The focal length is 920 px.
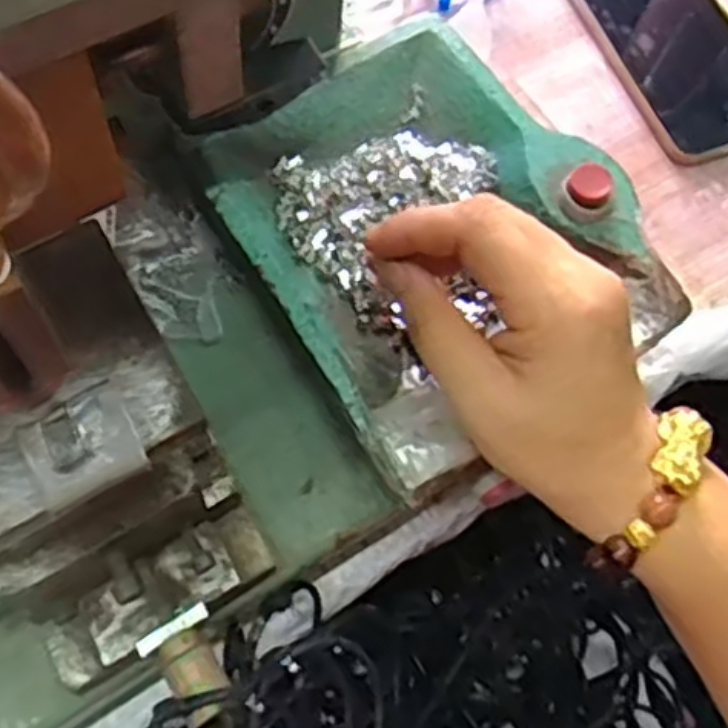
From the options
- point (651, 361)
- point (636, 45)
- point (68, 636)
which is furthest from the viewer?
point (636, 45)

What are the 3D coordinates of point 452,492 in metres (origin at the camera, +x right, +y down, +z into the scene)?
(0.038, 0.053, 0.430)

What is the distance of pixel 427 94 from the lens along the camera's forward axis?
0.43 m

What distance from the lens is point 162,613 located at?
13.28 inches

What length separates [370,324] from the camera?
1.285ft

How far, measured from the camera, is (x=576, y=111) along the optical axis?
51.2 centimetres

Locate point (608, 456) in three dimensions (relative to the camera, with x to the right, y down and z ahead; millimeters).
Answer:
(82, 28, 330)

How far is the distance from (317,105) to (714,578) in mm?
251

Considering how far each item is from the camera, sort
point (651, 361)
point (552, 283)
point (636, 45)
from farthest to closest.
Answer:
point (636, 45)
point (651, 361)
point (552, 283)

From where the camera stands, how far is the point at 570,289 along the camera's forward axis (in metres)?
0.32

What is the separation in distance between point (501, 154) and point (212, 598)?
0.743ft

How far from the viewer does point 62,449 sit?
0.24m

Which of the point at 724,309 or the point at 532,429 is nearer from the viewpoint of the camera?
the point at 532,429

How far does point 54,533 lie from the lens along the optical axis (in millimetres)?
295

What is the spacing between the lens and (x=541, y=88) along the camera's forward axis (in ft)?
1.69

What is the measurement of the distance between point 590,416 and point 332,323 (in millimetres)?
112

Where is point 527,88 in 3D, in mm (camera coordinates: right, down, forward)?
(93, -159, 514)

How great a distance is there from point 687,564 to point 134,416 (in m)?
0.21

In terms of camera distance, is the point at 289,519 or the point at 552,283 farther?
the point at 289,519

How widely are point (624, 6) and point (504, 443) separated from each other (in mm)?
325

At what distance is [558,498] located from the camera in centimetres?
34.5

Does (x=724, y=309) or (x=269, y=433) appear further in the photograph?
(x=724, y=309)

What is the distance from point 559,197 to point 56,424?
0.24 m
